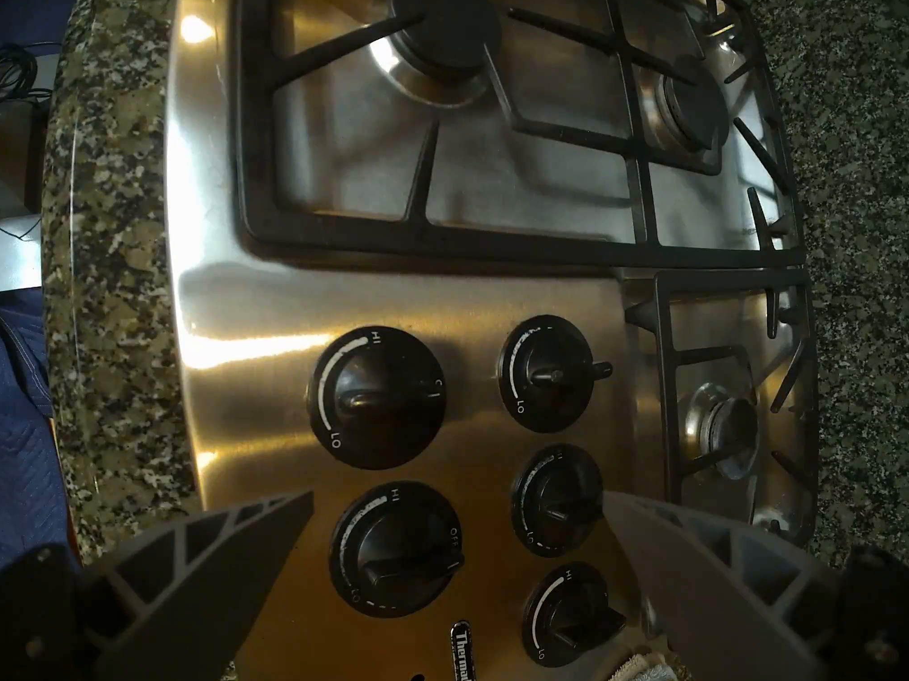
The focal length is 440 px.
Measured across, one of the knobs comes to 6.8 cm.
